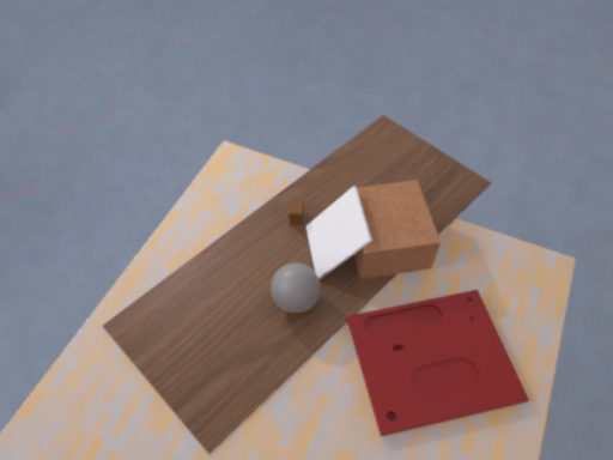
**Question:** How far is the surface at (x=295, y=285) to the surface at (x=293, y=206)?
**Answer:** 15.8 cm

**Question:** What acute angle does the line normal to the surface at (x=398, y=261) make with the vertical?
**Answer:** 90 deg

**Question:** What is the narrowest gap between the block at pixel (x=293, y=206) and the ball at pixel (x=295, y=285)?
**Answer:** 9.5 cm

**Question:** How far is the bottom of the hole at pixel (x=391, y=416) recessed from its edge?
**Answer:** 0.7 cm

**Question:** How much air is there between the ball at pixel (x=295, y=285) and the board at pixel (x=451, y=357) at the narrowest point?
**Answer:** 4.5 cm

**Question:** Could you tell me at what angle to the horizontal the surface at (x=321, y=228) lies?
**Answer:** 49 deg

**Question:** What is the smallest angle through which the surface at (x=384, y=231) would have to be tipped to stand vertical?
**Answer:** 90 deg

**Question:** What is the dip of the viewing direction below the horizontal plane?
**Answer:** 54 deg

